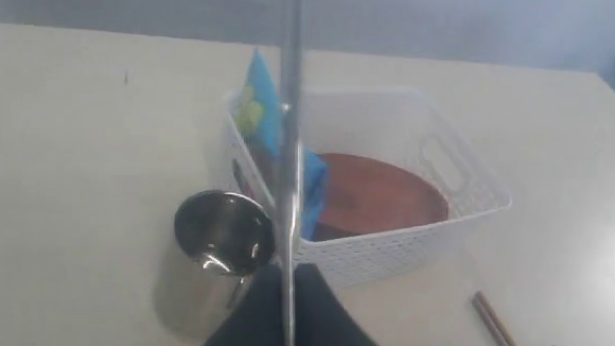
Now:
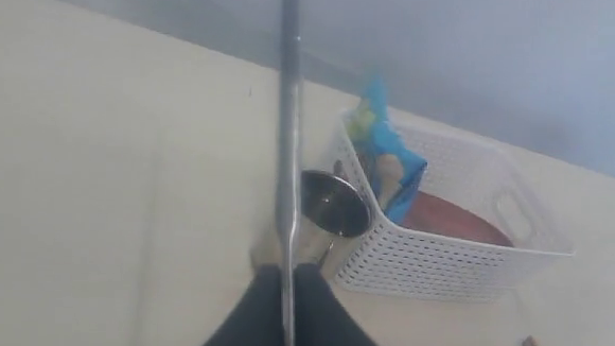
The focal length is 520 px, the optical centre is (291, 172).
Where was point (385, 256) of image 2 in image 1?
hidden
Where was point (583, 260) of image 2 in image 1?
[523, 178]
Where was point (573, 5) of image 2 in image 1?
out of view
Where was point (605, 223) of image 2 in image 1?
[540, 125]
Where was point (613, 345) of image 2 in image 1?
[563, 269]
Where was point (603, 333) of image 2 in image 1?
[552, 259]
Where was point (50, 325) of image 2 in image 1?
out of view
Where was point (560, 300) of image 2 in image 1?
[504, 235]
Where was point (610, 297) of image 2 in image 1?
[554, 213]
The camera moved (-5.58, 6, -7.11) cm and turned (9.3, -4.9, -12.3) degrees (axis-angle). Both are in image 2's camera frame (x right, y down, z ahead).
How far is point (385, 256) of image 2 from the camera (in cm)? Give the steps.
In image 1: hidden, so can't triangulate
Depth by eye ≈ 41.4 cm
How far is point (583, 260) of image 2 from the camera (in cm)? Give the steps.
In image 1: (523, 178)
Lens distortion: small
With the camera's turn undone = (523, 178) rotated by (-9.3, 4.9, 12.3) degrees = (568, 323)
Disparity in y = 323 − 260 = 63 px
Pixels from centre = 323 − 172 = 151 px
Depth = (focal length × move down − pixels from centre × move ahead) ÷ disparity = (520 × 6 − 151 × (-7.11)) ÷ 63 = (3120 − (-1073.61)) ÷ 63 = 4193.61 ÷ 63 = 66.6 cm
